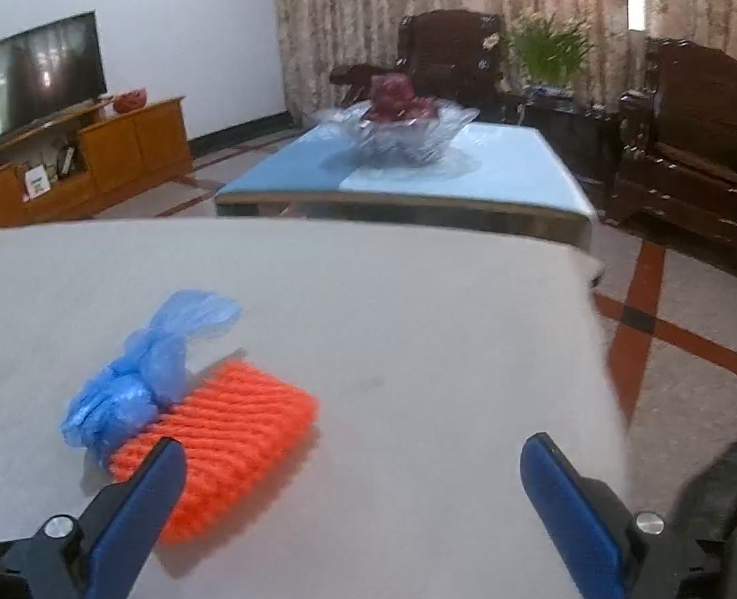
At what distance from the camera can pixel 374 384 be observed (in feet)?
0.864

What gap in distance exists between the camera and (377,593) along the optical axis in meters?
0.152

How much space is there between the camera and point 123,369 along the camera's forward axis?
225 millimetres

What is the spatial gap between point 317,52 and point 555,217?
3471 mm

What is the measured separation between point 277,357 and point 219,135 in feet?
11.590

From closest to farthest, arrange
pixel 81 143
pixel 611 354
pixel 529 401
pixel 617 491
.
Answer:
pixel 617 491 < pixel 529 401 < pixel 611 354 < pixel 81 143

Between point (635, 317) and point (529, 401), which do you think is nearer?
point (529, 401)

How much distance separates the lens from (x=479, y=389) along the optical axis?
254mm

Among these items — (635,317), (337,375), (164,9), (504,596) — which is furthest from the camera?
(164,9)

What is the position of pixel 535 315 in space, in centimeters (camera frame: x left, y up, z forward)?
(-13.4, -1.2, 31.6)

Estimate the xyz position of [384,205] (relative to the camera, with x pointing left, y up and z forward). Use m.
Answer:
(-0.023, 0.131, 0.569)

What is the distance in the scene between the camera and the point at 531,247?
1.345 feet

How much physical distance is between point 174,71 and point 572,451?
11.639ft

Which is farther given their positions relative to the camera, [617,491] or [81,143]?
[81,143]

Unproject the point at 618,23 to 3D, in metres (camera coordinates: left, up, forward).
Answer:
(-1.474, 1.636, 1.690)

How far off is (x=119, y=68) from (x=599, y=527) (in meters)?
3.405

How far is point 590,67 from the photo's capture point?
1954mm

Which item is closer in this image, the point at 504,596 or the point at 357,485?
the point at 504,596

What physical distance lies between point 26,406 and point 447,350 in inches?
13.62

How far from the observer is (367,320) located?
0.321 m

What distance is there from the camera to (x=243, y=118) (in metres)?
3.427

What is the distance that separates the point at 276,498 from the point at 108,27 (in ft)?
11.025

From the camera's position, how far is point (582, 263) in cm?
40.0
